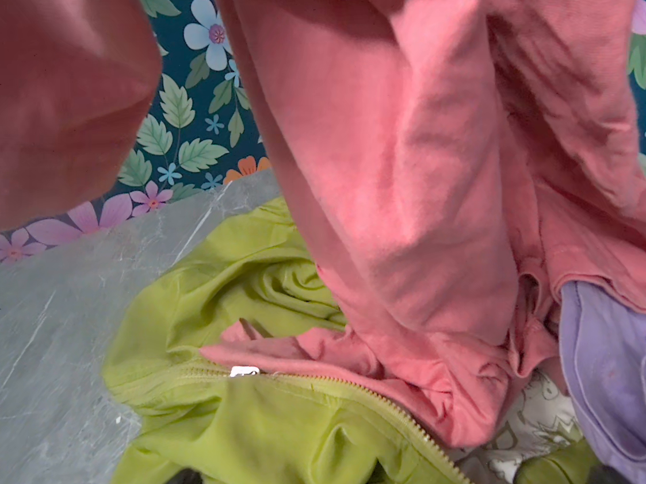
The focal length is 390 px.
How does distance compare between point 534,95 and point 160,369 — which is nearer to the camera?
point 534,95

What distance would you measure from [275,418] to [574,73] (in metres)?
0.22

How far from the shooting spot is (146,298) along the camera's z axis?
0.38m

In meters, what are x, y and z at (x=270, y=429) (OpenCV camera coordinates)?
(-0.028, 0.101, 0.226)

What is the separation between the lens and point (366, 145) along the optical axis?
12.3 cm

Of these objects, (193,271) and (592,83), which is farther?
(193,271)

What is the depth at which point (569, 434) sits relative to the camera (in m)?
0.21

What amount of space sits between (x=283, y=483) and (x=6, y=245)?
566 mm

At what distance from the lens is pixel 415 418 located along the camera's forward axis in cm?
20.3

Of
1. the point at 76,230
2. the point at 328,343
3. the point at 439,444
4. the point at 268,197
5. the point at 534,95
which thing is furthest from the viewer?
the point at 76,230

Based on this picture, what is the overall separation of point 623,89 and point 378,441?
0.18 meters

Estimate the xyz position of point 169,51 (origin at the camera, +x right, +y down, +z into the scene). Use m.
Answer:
(-0.207, -0.251, 0.612)

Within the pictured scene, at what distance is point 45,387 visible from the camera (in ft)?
1.24

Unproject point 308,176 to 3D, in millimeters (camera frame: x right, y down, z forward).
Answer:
(-3, -20, 131)

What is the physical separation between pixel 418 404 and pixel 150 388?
19.5cm

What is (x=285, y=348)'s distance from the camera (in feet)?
0.96

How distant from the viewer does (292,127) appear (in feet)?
0.42

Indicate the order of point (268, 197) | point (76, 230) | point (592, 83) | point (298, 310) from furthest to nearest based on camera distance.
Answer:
point (76, 230) > point (268, 197) > point (298, 310) > point (592, 83)

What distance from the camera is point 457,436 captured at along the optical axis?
7.78 inches

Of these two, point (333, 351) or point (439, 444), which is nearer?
point (439, 444)

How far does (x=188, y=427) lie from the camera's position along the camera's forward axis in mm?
249
